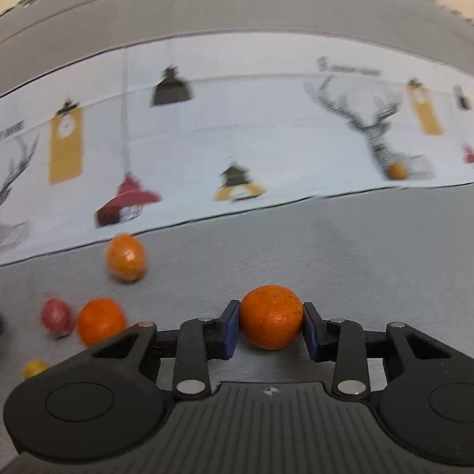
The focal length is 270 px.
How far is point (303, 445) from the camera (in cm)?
4.0
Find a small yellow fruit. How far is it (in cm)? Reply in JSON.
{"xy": [397, 171], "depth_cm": 36.4}
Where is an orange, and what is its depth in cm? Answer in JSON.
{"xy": [271, 311], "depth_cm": 12.3}
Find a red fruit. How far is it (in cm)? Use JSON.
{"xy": [56, 315], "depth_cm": 14.5}
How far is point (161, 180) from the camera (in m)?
0.316
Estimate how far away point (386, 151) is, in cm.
38.6
